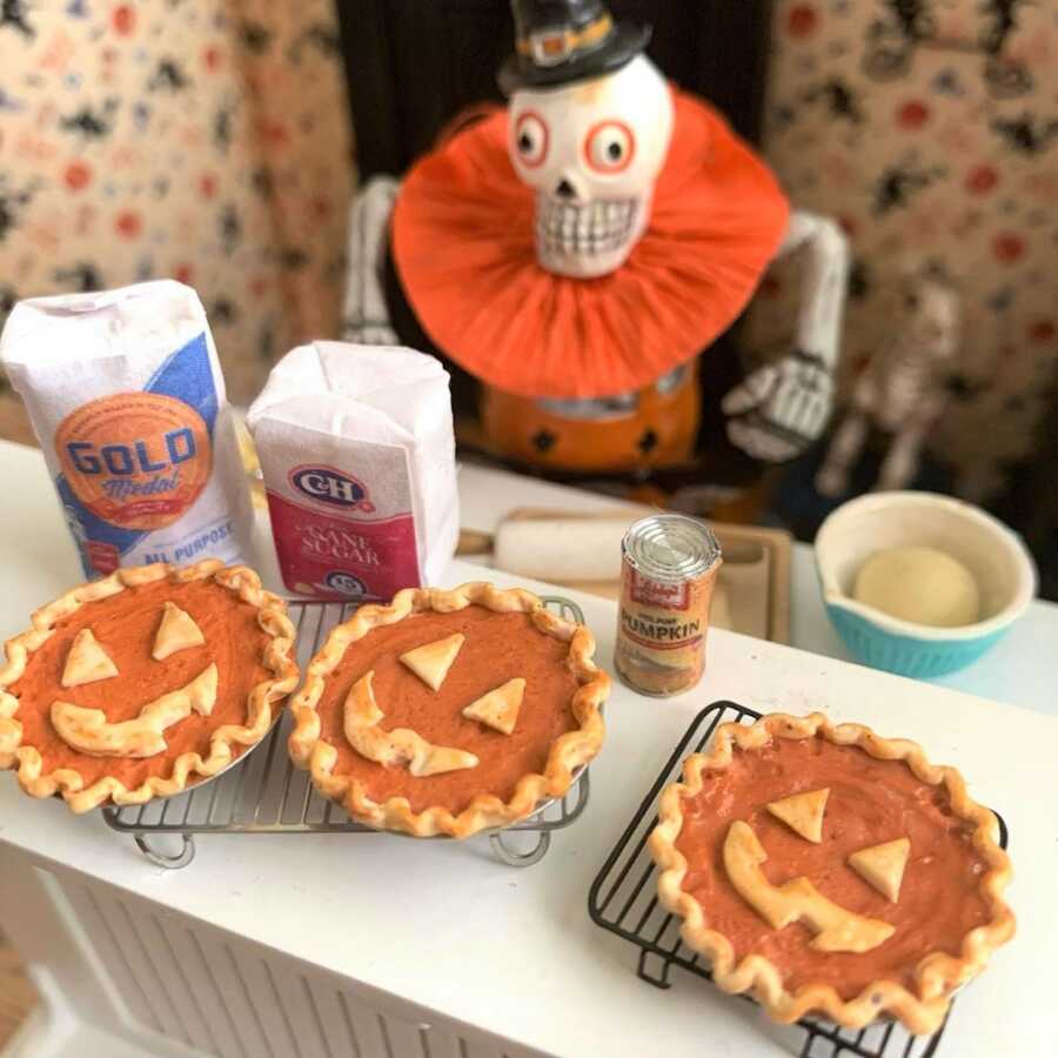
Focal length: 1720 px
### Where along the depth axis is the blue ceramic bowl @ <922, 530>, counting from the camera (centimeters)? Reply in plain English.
The camera sees the blue ceramic bowl @ <922, 530> at a depth of 13.6 centimeters.

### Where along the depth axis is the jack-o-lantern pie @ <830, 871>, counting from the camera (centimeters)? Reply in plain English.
The camera sees the jack-o-lantern pie @ <830, 871> at a depth of 9.7 centimeters.

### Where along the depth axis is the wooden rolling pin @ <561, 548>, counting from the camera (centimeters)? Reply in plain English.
The camera sees the wooden rolling pin @ <561, 548> at a depth of 13.5 centimeters.

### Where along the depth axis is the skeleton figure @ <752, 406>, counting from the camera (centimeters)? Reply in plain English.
The camera sees the skeleton figure @ <752, 406> at a depth of 15.1 centimeters.

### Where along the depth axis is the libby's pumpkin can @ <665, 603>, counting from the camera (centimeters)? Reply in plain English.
The camera sees the libby's pumpkin can @ <665, 603> at a depth of 10.6 centimeters.

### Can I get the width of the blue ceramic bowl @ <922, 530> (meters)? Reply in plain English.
For the blue ceramic bowl @ <922, 530>, the width is 0.017 meters.

